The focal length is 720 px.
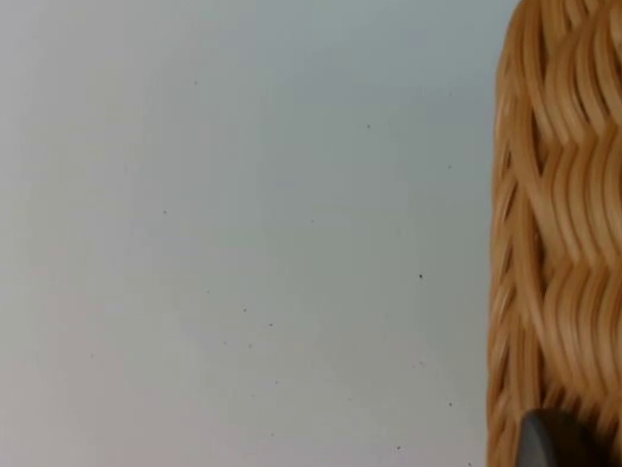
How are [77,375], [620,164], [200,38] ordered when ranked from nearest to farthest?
[620,164], [77,375], [200,38]

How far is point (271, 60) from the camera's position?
0.278 meters

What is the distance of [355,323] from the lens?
0.867 feet

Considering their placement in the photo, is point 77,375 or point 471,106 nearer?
point 77,375

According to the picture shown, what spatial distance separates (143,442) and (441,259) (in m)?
0.125

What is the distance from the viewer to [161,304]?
248mm

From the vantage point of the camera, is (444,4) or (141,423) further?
(444,4)

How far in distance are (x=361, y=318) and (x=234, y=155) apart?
0.076 m

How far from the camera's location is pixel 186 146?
0.262 meters

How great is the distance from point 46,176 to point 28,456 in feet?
0.294

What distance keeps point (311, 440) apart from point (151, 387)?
0.058 meters

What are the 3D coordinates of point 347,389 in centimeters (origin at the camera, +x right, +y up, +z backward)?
(1.3, -5.6, -26.0)

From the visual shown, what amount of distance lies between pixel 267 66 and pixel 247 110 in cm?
2.0

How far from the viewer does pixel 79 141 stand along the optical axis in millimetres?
251

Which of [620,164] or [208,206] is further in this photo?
[208,206]

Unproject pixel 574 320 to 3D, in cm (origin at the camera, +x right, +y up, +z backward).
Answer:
(3.5, -1.2, -9.7)

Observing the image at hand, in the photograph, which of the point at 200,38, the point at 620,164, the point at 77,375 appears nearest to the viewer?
the point at 620,164

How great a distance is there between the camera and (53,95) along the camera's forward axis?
252 millimetres

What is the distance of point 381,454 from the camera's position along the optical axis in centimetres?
25.8

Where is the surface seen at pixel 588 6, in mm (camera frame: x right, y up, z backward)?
(40, 33, -106)

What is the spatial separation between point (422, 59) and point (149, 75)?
0.358ft

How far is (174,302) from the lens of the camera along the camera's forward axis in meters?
0.249

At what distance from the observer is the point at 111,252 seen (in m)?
0.247
